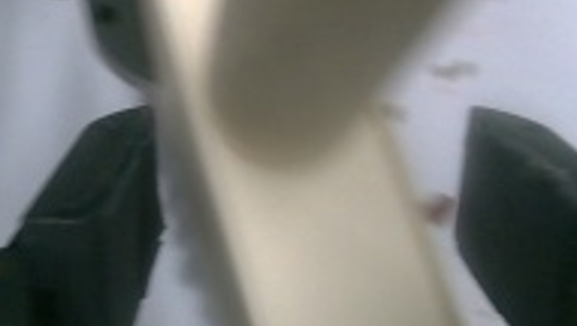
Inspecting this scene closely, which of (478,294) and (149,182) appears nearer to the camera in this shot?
(149,182)

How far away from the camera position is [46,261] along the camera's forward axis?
0.231 ft

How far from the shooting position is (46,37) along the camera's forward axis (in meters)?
0.235

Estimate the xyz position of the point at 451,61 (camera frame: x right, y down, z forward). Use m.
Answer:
(0.068, -0.043, 0.277)

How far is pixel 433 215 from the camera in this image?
0.239m

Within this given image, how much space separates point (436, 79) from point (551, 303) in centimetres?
19.7

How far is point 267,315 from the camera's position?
0.081 metres

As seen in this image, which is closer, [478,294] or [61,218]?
[61,218]

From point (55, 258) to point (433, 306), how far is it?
0.151 feet

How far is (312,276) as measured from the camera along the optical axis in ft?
0.275

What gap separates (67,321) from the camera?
0.236ft

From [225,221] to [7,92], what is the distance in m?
0.165

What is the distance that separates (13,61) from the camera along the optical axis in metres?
0.228

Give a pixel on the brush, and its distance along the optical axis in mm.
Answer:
(330,288), 83 mm

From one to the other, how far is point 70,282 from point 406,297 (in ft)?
0.134

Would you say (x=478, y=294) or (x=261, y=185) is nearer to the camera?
(x=261, y=185)

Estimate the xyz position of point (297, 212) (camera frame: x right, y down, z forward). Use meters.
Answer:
(0.001, 0.007, 0.088)

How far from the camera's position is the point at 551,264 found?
0.082m
